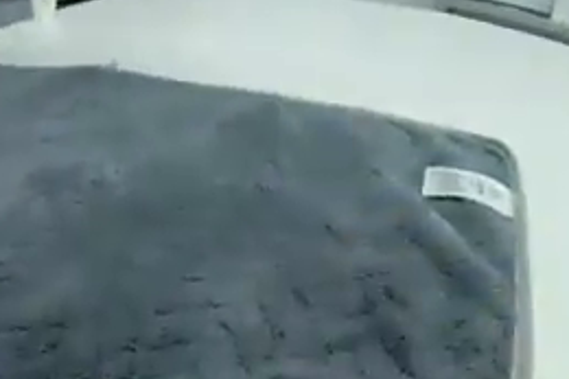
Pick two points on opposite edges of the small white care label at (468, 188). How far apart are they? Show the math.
Real size ~ 5.1 cm
Edge pixels: (426, 178), (513, 200)
Size in pixels = sqrt((513 - 426)**2 + (200 - 178)**2) = 90 px
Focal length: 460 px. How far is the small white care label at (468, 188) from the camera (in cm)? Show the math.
Depth = focal length * real size / size in pixels = 460 * 5.1 / 90 = 26.1 cm
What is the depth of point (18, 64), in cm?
43.8
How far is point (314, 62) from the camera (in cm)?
45.5
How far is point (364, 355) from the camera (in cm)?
15.1
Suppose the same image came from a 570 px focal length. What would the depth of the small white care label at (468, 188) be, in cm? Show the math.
Depth = focal length * real size / size in pixels = 570 * 5.1 / 90 = 32.3 cm
